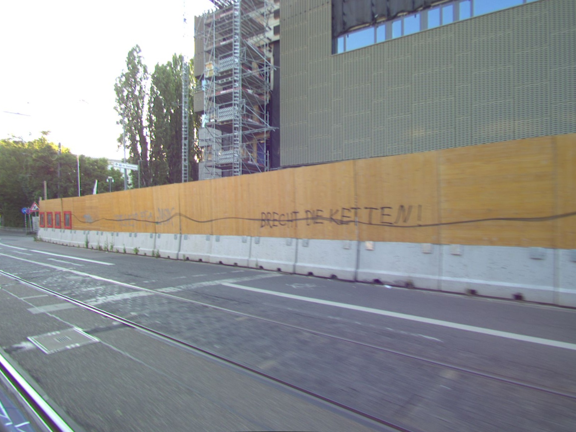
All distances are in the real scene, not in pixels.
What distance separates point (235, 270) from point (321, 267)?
3399 mm

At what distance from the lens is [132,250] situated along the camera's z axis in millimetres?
16740

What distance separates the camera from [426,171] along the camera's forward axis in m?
8.03

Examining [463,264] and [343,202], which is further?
[343,202]

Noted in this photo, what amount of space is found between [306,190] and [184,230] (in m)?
6.26

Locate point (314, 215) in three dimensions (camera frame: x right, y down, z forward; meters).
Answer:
(0.72, -0.02, 10.01)

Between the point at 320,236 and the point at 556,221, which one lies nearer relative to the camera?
the point at 556,221

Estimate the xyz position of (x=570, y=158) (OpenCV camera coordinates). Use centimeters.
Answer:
(497, -98, 648)

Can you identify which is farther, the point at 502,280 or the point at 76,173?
the point at 76,173

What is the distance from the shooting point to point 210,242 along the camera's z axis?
519 inches

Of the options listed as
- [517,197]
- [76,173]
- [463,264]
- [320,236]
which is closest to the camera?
[517,197]

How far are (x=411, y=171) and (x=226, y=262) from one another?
685 centimetres

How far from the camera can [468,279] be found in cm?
748

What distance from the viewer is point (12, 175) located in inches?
1763

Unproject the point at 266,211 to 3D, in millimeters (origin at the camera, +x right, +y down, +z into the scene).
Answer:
(-674, -153, 11201)

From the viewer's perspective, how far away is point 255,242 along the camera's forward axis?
11.6 metres

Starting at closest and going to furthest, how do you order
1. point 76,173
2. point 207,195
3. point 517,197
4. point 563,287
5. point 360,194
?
1. point 563,287
2. point 517,197
3. point 360,194
4. point 207,195
5. point 76,173

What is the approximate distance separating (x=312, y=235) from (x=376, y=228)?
6.25 feet

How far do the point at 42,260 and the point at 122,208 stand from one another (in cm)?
423

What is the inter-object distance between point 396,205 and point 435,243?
1199 mm

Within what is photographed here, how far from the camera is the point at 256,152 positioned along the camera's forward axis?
29.5 m

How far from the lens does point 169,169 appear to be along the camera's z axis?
5356cm

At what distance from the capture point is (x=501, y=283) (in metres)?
7.12
